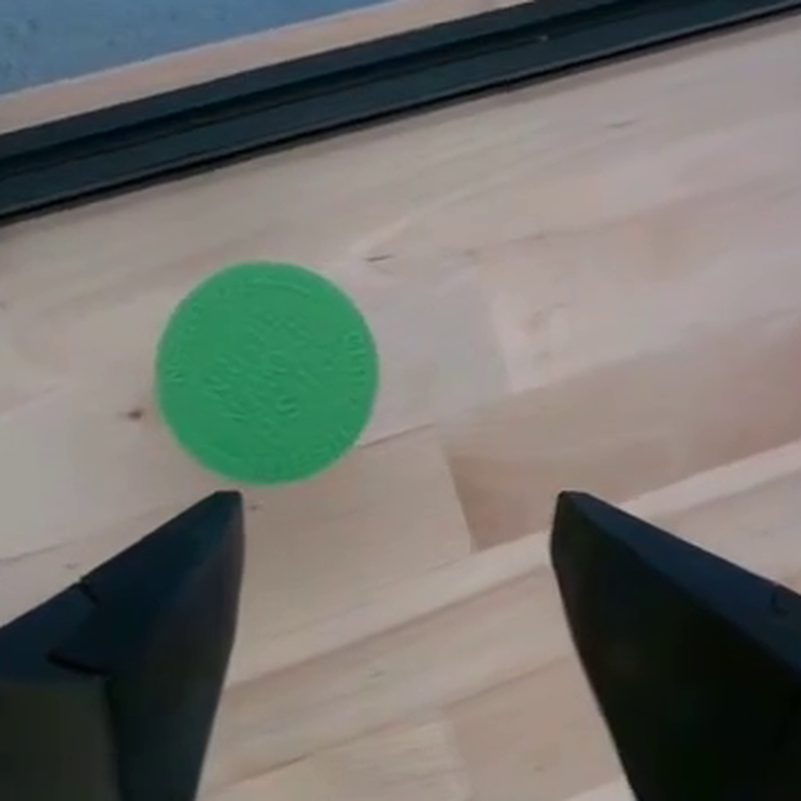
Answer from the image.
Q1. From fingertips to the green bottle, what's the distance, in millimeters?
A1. It measures 49 mm.

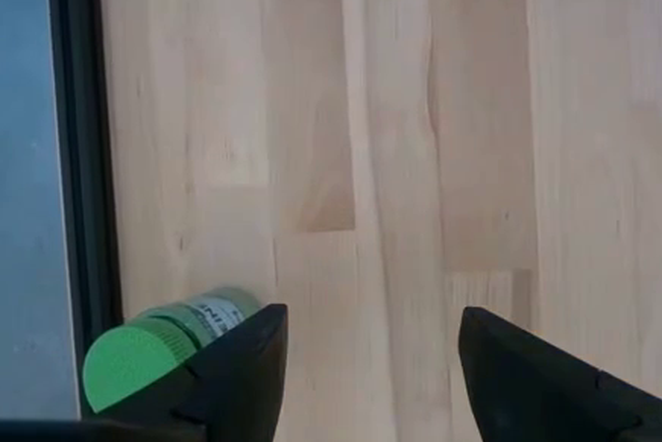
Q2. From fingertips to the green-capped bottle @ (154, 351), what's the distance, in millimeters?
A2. It measures 120 mm.

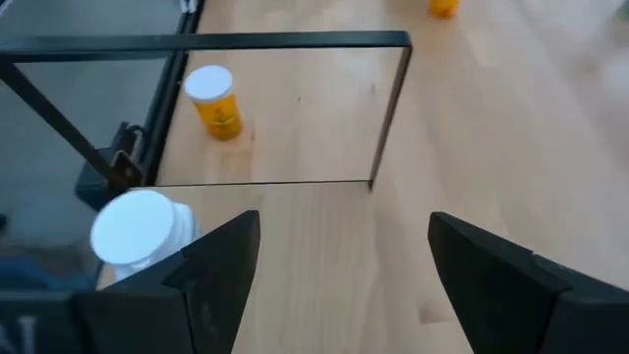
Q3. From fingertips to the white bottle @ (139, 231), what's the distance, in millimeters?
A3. It measures 103 mm.

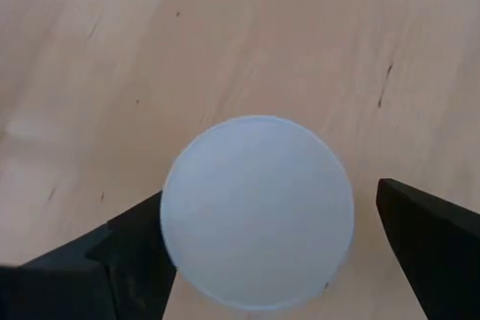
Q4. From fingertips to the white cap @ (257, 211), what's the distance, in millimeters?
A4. It measures 41 mm.

